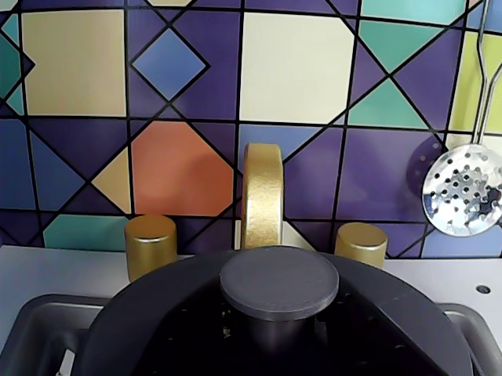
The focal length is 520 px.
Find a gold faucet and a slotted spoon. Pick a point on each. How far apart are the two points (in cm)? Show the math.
Gold faucet: at (262, 197), depth ~ 20.4 cm
Slotted spoon: at (463, 189), depth ~ 27.7 cm
Difference in the image plane ~ 11.0 cm
Depth difference = 27.7 - 20.4 = 7.3 cm
Total distance = sqrt(difference in the image plane**2 + depth difference**2) = sqrt(11.0**2 + 7.3**2) = 13.2 cm
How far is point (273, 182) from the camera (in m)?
0.206
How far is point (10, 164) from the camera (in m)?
0.280
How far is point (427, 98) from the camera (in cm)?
27.3
